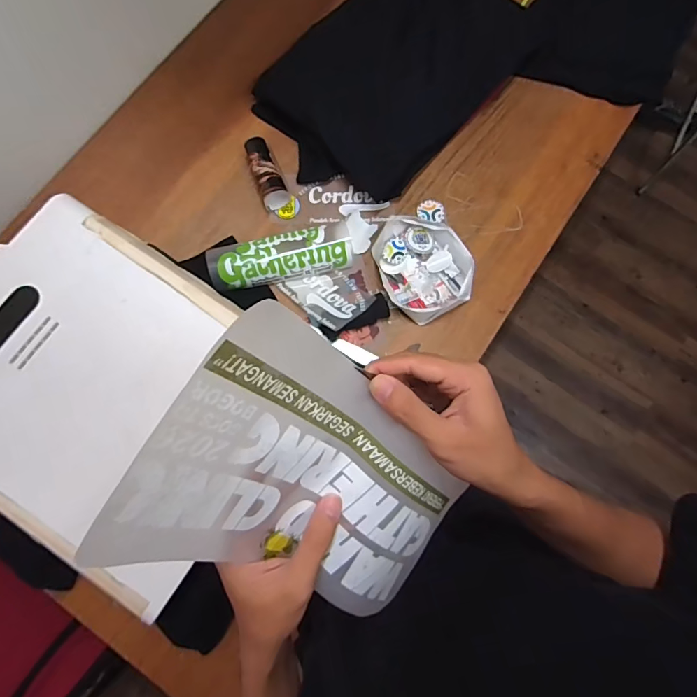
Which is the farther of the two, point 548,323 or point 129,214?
point 548,323

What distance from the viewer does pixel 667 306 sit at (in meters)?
1.666

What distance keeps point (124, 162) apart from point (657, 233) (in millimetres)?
1949

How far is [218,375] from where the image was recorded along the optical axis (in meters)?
0.203

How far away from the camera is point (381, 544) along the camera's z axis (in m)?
0.319

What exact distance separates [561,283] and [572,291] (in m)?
0.049

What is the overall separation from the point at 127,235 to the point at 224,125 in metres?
0.384

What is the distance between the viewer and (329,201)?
33.79 inches

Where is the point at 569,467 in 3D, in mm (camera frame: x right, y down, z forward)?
(770, 414, 1493)

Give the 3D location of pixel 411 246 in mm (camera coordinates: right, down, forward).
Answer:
(120, -195, 821)

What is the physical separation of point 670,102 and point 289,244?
1.865 m

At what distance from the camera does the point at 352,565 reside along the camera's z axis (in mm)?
319

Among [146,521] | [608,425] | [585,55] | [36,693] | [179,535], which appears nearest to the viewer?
[146,521]

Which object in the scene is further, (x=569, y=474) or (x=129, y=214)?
(x=569, y=474)

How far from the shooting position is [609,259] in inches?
65.97

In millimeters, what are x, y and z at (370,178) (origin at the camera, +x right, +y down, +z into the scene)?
(43, -335, 841)

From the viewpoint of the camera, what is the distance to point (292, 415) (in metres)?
0.255

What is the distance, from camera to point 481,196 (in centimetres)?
86.4

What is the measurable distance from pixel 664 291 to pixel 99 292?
1.907 m

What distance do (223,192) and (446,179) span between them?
0.452 m

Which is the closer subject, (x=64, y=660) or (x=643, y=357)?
(x=64, y=660)

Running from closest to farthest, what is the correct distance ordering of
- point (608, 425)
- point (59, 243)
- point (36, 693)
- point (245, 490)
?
point (245, 490) → point (59, 243) → point (36, 693) → point (608, 425)

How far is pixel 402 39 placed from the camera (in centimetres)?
89.0
